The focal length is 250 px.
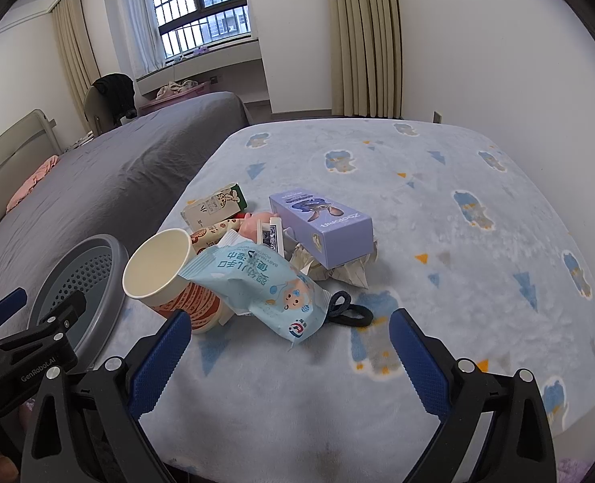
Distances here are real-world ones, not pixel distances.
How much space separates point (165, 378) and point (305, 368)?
0.133m

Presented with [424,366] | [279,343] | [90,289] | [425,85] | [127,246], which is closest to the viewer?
[424,366]

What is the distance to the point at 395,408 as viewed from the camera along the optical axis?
0.148 m

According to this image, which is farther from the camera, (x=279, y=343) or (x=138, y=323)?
(x=138, y=323)

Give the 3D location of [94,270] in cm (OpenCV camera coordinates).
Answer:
(-39.1, 5.3, 35.4)

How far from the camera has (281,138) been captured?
0.508m

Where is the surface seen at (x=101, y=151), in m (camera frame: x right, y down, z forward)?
(-0.861, -0.410, 0.780)

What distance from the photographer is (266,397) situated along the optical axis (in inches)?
6.60

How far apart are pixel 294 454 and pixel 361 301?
5.86 inches

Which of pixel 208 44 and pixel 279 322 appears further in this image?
pixel 208 44

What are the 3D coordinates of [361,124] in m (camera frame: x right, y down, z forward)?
(0.155, -0.283, 0.533)

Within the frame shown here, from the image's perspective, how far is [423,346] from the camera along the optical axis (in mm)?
77

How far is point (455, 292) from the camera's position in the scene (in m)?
0.210

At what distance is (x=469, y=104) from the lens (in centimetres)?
69.2

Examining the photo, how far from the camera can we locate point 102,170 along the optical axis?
549mm

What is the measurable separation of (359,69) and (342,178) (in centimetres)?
160.1

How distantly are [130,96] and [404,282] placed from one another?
2.321 m

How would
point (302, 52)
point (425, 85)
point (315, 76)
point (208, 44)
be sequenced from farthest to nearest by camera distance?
point (208, 44) > point (315, 76) > point (302, 52) > point (425, 85)

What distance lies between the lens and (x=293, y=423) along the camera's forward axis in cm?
15.1

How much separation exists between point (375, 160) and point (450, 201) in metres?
0.153

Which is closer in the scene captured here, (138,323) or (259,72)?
(138,323)

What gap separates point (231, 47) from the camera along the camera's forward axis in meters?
1.616

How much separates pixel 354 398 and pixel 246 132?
0.598m
